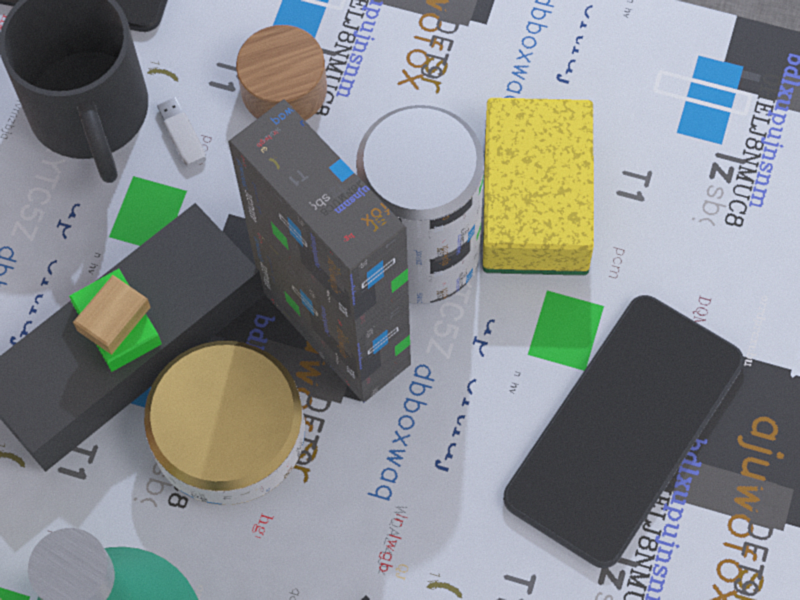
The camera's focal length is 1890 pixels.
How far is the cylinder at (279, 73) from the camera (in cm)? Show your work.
Physical size ≈ 5.1 cm
Edge pixels: (237, 73), (325, 73)
Size in the image = 325 − 237 = 88 px
Distance from the camera = focal length × physical size ÷ size in the image = 1890 × 5.1 ÷ 88 = 109.5 cm
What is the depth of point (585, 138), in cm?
106.7
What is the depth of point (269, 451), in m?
1.005
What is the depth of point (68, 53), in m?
1.131
